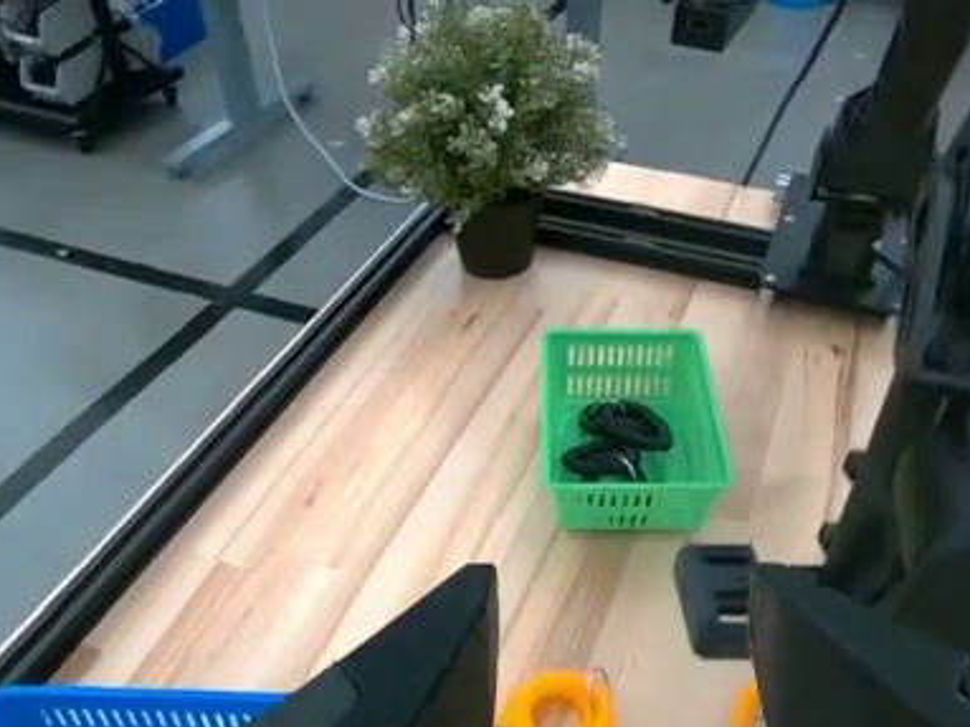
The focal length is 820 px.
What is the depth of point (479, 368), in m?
0.648
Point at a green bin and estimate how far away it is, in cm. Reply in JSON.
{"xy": [644, 366], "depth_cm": 60.1}
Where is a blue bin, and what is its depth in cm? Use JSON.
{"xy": [44, 725], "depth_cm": 39.2}
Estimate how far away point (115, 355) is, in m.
1.941
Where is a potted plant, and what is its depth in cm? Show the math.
Location: (487, 130)
Endpoints: (388, 46), (564, 183)
Size in the image = √((564 - 388)² + (183 - 46)²) = 223 px
Physical size ≈ 16.3 cm
Depth = focal length · physical size / size in the image = 820 · 16.3 / 223 = 59.9 cm
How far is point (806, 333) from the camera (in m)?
0.689
